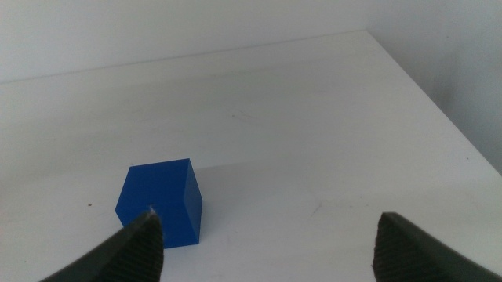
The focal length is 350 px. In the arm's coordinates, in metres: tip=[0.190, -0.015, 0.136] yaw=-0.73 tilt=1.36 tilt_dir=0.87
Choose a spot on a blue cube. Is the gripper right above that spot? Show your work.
Blue cube: at (158, 200)
Where the gripper would land: below the picture
Gap right in the picture ~ -0.081 m
Gap up in the picture ~ 0.107 m
Picture right, in the arm's axes = (cos(yaw), sin(yaw)) = (cos(-0.73), sin(-0.73)) = (0.745, -0.667)
Picture up, in the arm's axes = (-sin(yaw), cos(yaw)) = (0.667, 0.745)
Move = gap right * picture right + gap up * picture up = -0.081 * (0.745, -0.667) + 0.107 * (0.667, 0.745) = (0.011, 0.134) m
Target = tip + move = (0.190, -0.015) + (0.011, 0.134) = (0.201, 0.119) m
Distance to move = sqrt(0.011**2 + 0.134**2) = 0.134 m
Lined up (within 0.02 m)? 0.134 >= 0.02, so no
